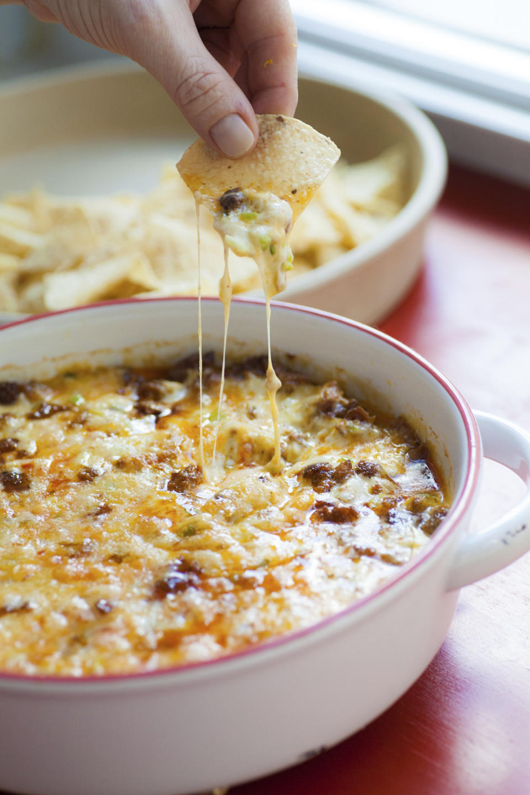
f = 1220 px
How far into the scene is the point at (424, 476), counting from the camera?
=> ~18.3 inches
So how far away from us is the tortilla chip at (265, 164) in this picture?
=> ~18.5 inches
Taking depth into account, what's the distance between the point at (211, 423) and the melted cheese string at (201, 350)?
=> ~1.2 inches
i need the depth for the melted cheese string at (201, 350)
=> ~19.4 inches
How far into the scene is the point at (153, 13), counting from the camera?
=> ~18.7 inches
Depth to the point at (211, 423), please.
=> ~19.6 inches
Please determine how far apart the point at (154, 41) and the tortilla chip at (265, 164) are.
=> ~2.6 inches
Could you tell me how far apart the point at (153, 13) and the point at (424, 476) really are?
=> ~8.2 inches
